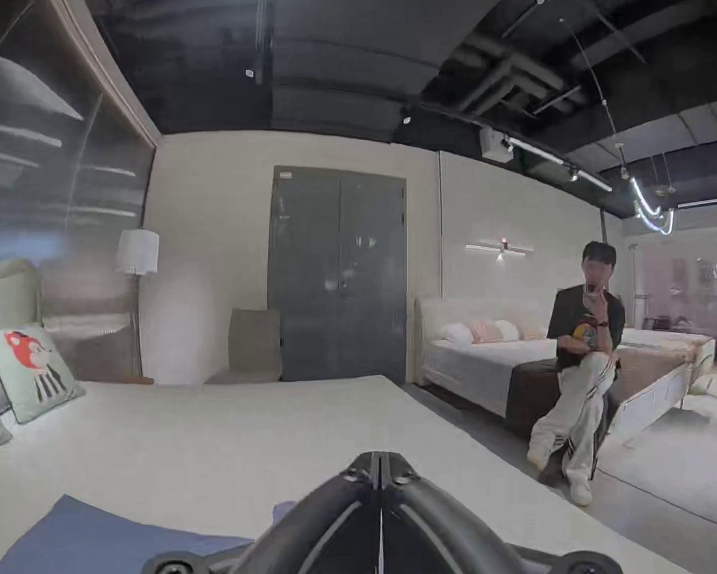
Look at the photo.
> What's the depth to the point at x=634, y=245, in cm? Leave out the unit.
419.1
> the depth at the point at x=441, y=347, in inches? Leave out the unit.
103.0
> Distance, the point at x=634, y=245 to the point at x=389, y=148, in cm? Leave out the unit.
532.2
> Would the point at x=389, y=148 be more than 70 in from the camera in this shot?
yes
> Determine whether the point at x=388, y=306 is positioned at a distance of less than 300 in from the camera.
yes
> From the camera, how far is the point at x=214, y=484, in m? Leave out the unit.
0.462
